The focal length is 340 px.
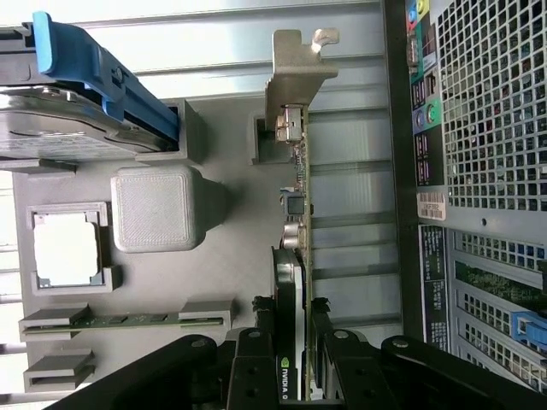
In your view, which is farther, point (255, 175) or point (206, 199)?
point (255, 175)

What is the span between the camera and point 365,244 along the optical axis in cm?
25.7

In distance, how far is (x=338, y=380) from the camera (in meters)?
0.080

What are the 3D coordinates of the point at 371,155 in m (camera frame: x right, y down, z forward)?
(0.075, -0.040, 0.254)

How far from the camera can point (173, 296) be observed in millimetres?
253

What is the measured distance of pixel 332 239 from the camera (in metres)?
0.258

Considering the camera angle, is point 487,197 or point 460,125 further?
point 460,125

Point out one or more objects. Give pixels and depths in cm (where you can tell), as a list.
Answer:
- grey block (158, 208): 10.9 cm
- case wall (488, 128): 16.2 cm
- gpu (299, 196)

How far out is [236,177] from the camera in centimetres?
25.1

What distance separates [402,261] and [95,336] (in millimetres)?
237

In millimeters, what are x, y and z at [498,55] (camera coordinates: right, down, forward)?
(101, -69, 149)

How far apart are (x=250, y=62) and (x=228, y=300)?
0.584 ft

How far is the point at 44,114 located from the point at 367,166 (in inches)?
8.08

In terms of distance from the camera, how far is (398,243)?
0.244m

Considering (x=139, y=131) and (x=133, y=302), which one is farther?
(x=133, y=302)

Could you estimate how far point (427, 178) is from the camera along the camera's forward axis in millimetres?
223

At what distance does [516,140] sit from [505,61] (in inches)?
1.45

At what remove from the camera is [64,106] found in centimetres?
11.1
